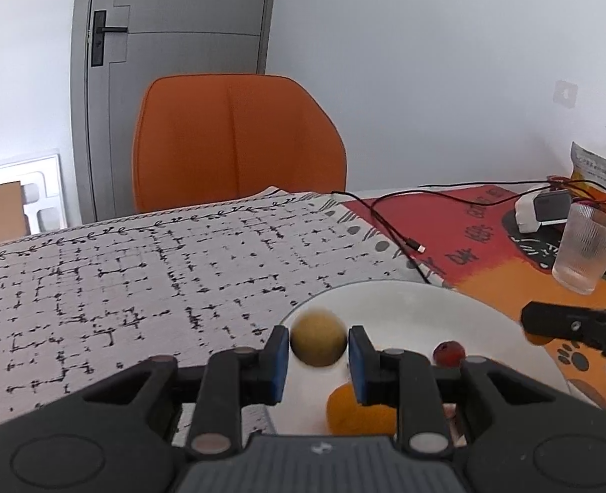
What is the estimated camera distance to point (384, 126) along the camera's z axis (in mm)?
1076

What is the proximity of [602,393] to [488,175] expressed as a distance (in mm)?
677

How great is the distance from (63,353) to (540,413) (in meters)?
0.283

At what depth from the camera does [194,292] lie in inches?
12.20

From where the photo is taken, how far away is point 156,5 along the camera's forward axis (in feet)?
3.969

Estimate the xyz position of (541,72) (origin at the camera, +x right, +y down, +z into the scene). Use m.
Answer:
(0.512, -0.380, 0.618)

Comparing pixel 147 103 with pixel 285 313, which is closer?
pixel 285 313

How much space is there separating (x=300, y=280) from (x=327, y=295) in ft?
0.272

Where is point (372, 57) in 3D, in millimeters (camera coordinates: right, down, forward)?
(213, -594, 1049)

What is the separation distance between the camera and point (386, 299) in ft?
0.929

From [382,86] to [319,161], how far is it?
17.35 inches

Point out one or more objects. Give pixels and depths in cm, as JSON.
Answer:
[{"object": "small yellow-brown fruit", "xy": [318, 337], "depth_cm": 13.4}, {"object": "white plate", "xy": [424, 307], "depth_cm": 28.4}, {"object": "little red fruit", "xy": [448, 353], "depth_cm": 24.1}]

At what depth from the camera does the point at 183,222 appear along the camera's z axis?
1.404ft

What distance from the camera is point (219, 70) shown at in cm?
150.3

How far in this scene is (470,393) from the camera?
0.081m

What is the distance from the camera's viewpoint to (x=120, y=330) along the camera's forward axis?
25.8 centimetres

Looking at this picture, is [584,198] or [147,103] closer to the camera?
[584,198]

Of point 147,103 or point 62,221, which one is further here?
point 62,221
